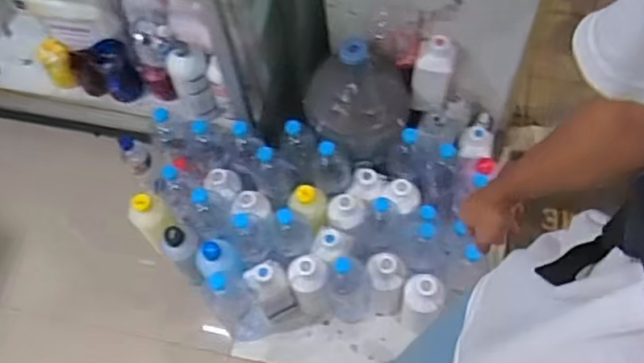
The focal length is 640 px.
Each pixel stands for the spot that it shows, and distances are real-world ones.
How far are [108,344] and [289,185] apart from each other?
0.566 m

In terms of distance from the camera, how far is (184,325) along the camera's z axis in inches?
61.20

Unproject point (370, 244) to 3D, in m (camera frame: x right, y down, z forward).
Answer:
(0.108, 0.141, 1.413)

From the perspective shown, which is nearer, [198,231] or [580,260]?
[580,260]

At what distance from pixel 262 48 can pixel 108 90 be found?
17.13 inches

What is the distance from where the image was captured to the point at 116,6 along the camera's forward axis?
1.469 meters

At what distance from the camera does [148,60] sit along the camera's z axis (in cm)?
147.0

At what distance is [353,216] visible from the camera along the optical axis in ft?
4.637

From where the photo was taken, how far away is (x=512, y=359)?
444 mm

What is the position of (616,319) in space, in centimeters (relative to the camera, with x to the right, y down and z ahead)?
(15.6, 7.3, 32.7)

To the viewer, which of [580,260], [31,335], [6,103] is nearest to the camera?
[580,260]

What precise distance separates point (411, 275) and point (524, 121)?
0.757 metres

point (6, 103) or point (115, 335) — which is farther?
point (6, 103)

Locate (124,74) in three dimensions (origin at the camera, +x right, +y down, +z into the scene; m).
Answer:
(-0.474, -0.257, 1.567)

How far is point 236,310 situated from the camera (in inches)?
55.28

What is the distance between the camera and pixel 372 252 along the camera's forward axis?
4.645ft

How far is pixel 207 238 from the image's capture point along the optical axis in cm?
144.0

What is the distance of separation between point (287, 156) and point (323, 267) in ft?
0.891

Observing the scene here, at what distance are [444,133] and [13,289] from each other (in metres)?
1.093

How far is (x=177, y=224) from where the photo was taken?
144.4 cm

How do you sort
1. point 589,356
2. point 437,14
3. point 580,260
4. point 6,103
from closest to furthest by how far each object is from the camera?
1. point 589,356
2. point 580,260
3. point 437,14
4. point 6,103

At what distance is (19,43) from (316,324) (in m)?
1.078
